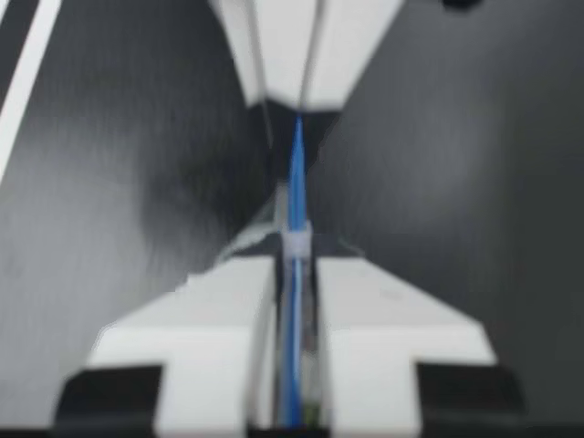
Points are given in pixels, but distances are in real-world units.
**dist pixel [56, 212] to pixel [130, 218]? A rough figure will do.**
Close to 4 centimetres.

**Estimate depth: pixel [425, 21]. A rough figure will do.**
I'd estimate 41 centimetres.

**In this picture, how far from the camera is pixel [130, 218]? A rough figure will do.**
That's 32 centimetres.

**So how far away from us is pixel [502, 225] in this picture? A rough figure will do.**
It's about 37 centimetres away.

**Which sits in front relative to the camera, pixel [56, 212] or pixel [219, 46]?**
Pixel [56, 212].

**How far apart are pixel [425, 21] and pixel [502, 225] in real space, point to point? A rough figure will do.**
Roughly 15 centimetres in a straight line.

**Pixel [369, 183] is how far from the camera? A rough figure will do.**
Somewhere near 36 centimetres.

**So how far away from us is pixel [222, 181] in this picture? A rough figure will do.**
Estimated at 33 centimetres.

